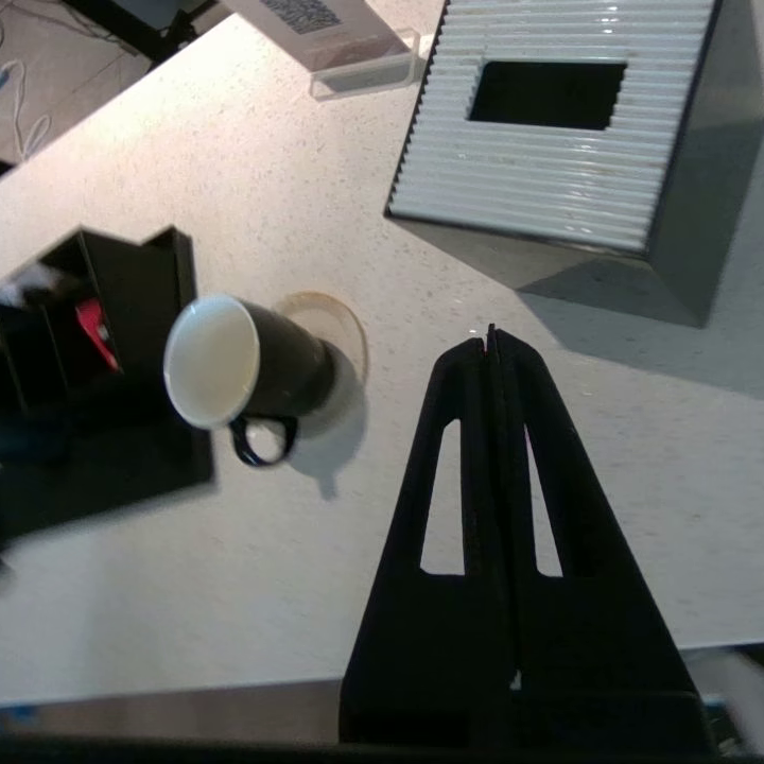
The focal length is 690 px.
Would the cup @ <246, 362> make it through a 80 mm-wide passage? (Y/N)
N
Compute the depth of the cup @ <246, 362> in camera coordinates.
Close to 47.5 cm.
